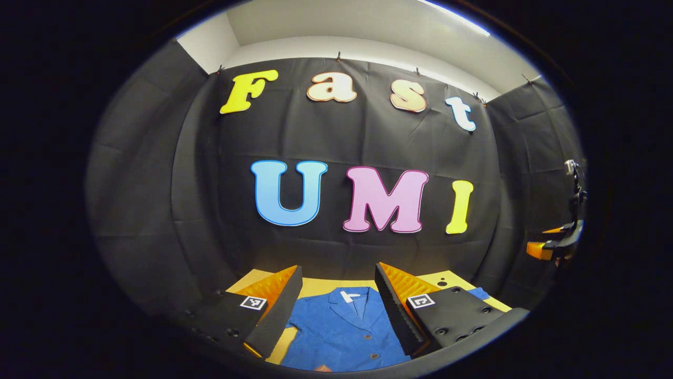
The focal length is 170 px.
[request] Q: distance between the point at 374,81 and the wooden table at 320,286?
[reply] 1103 mm
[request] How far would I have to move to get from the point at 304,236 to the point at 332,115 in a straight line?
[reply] 590 mm
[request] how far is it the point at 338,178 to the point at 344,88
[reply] 469 mm
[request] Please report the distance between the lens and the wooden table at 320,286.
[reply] 643 mm
